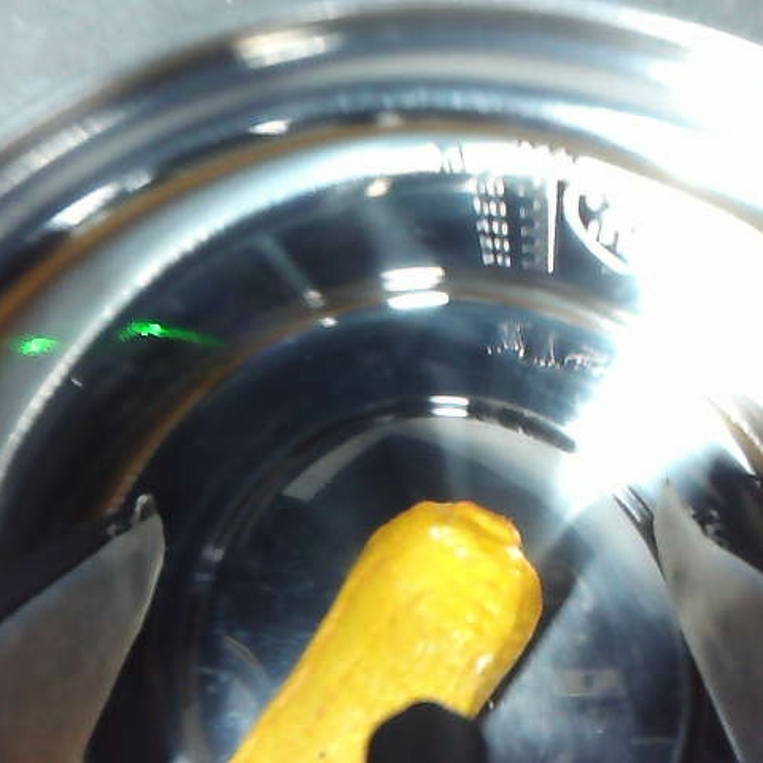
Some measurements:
Distance of the corn at (418, 628) from the lens? (Unit: inches)
5.4 inches

Compute the x-y correction (tool frame, no approach) needed to point the gripper at the corn at (418, 628). (Unit: inches)
Right: 0.0 inches and down: 0.9 inches

